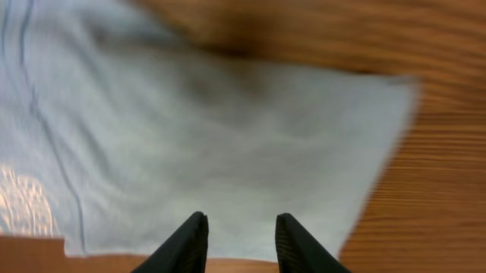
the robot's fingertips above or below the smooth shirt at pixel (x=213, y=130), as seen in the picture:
Below.
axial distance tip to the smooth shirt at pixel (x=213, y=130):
2.9 inches.
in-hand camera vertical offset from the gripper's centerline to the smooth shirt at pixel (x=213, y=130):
0.3 inches up.
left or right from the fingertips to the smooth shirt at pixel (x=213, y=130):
Left.
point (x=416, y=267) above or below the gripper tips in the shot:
Below.
